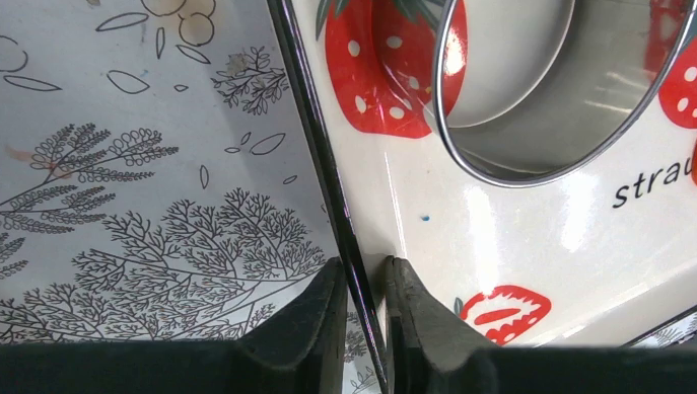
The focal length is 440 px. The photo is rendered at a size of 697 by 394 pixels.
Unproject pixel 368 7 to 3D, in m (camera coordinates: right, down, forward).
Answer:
(0.005, -0.048, 0.111)

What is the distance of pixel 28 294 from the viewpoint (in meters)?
0.133

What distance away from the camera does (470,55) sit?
12.7 cm

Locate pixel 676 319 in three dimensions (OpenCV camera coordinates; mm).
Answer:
(214, 80, 265)

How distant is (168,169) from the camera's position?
127 mm

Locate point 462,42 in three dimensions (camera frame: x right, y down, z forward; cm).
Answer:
(3.3, -4.4, 12.4)

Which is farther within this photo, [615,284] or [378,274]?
[615,284]

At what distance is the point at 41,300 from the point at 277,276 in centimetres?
7.0

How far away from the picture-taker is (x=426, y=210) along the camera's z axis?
15.1cm

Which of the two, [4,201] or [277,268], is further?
[277,268]

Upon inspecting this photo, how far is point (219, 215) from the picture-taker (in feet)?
0.454

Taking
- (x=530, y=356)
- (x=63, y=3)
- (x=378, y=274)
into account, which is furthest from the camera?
(x=378, y=274)

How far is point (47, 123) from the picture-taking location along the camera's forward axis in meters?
0.112

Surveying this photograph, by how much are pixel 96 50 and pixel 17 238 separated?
5.8 cm

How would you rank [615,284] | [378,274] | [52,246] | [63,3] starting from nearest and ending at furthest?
[63,3] < [52,246] < [378,274] < [615,284]

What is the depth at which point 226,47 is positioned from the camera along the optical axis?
11.5 centimetres

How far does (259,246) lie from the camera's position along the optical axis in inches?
5.85

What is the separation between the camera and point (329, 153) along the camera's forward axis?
12.4 centimetres

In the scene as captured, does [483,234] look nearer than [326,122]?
No

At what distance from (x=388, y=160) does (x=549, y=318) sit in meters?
0.141

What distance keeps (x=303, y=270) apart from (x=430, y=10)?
9.8cm

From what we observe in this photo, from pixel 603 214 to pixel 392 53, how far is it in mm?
134
